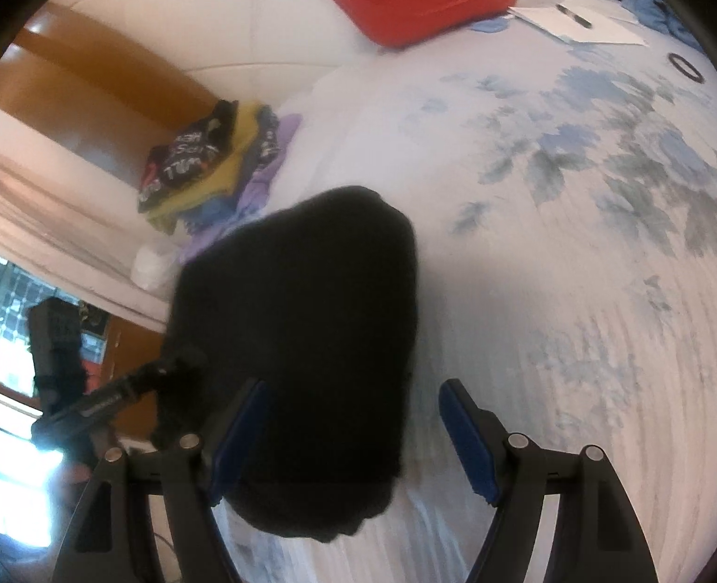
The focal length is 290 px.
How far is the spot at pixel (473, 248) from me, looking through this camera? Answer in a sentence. Along the camera's viewing axis, the spot at pixel (473, 248) is 18.3 cm out.
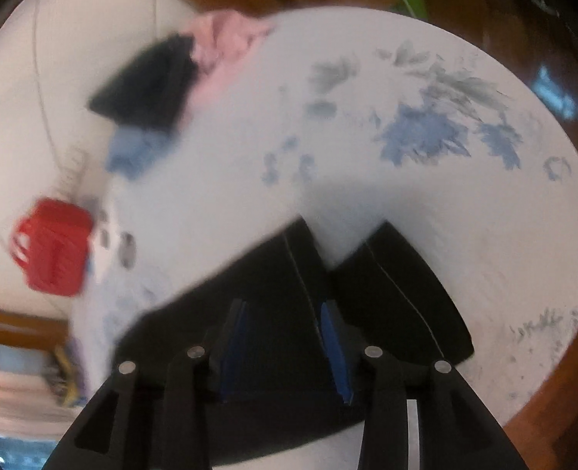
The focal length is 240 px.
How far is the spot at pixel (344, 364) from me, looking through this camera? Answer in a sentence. Along the camera's viewing axis, the spot at pixel (344, 364) is 7.3 cm out.
